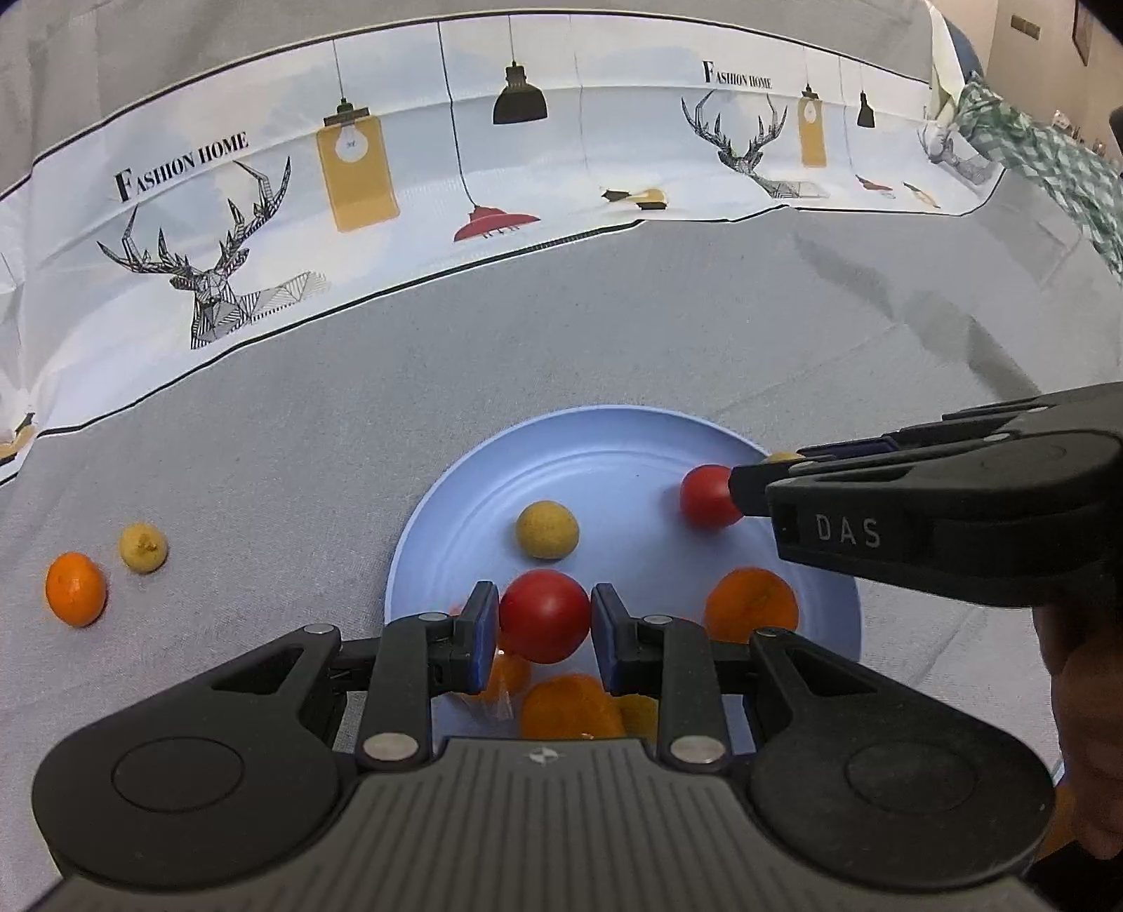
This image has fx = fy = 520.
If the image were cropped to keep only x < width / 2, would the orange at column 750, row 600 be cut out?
yes

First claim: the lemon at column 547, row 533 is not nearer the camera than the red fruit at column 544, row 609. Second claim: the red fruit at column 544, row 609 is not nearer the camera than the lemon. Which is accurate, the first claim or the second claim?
the first claim

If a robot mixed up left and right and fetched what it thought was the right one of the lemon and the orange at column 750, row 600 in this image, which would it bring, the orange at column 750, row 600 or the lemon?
the lemon

